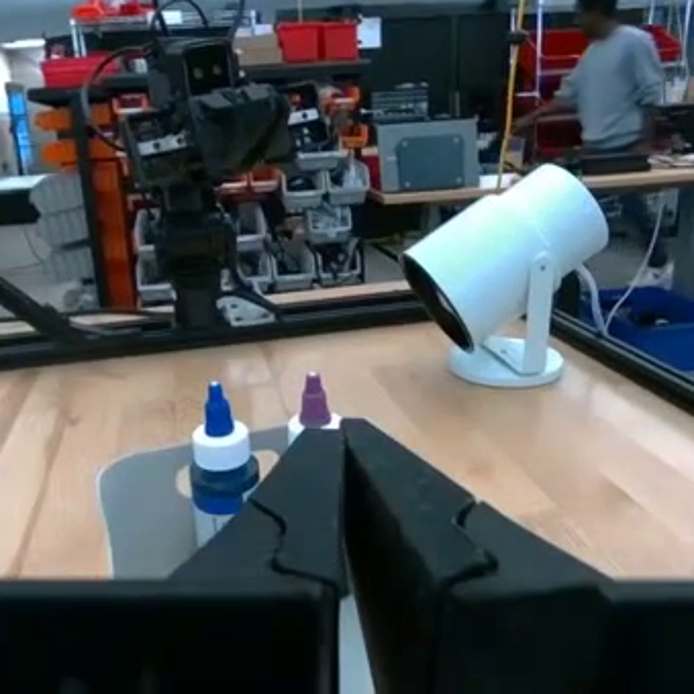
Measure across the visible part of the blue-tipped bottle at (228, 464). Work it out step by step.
Actual size ≈ 3.0 cm
Opposite edges: (192, 464), (256, 464)
Size in the image = 256 - 192 = 64 px
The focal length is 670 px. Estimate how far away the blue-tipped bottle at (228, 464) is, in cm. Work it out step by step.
Distance from the camera = focal length × actual size / size in the image = 670 × 3.0 / 64 = 31.4 cm
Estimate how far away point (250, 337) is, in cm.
73.9
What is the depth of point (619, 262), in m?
3.470
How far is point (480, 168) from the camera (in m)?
2.444
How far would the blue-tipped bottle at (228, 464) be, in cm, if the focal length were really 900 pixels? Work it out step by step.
Distance from the camera = focal length × actual size / size in the image = 900 × 3.0 / 64 = 42.2 cm
